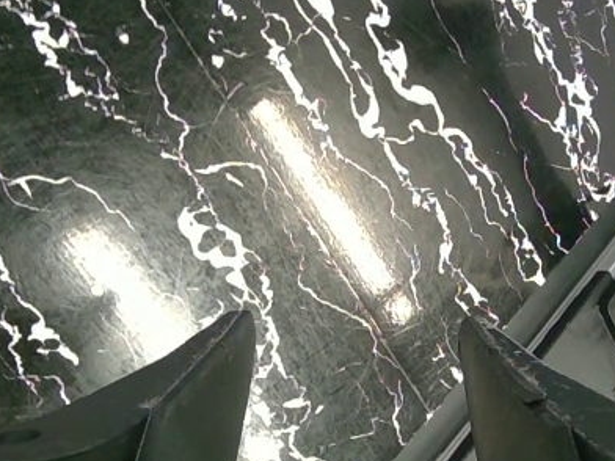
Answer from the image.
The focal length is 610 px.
What depth does the camera see the surface at x=436, y=168 at (cm)? 40.9
Which has more distance from the camera: the surface at x=543, y=116 or the surface at x=171, y=68? surface at x=543, y=116
Could you estimate how far the surface at x=287, y=234 is from the camera (cm)? 35.4
the surface at x=269, y=162 or the surface at x=488, y=366 nearer to camera surface at x=488, y=366
How far is the surface at x=185, y=286 from where the picture was taken (cm)? 32.4
